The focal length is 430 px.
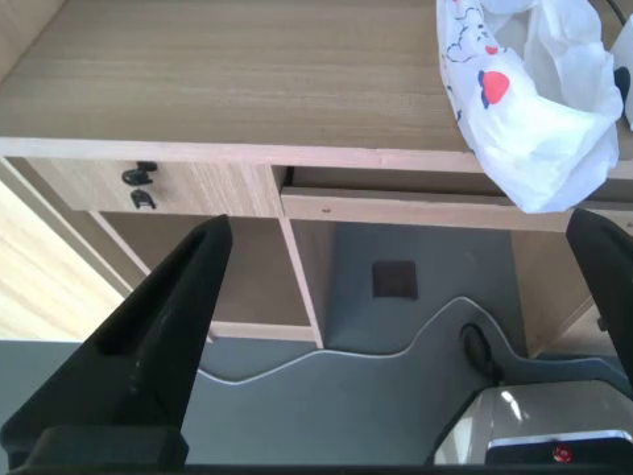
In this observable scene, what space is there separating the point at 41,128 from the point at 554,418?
0.880 meters

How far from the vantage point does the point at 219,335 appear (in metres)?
0.994

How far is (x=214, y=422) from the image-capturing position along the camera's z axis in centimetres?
90.5

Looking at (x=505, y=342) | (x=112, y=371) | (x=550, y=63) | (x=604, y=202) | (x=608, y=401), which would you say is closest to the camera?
(x=112, y=371)

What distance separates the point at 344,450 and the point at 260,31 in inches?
30.15

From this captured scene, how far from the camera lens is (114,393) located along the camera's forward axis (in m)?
0.076

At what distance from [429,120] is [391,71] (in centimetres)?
8.7

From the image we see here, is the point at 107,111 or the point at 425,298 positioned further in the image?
the point at 425,298

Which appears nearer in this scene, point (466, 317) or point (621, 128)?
point (621, 128)

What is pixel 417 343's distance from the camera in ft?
3.156

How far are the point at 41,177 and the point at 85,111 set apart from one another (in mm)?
123

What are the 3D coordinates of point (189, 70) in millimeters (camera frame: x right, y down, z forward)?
(-145, -190, 504)

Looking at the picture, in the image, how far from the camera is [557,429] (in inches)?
28.28

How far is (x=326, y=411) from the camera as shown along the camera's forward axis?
89.8 centimetres

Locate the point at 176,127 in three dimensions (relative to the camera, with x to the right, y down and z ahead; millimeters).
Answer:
(-145, -114, 457)

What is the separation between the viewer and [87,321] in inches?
33.43

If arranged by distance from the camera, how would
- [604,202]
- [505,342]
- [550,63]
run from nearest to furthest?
[550,63], [604,202], [505,342]

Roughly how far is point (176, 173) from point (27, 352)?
0.819 meters

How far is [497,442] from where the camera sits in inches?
28.17

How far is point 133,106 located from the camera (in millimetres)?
478

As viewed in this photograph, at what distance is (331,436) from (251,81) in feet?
2.310

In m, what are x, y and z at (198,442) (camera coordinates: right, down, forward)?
(-0.241, 0.421, 0.891)

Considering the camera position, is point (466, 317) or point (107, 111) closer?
point (107, 111)
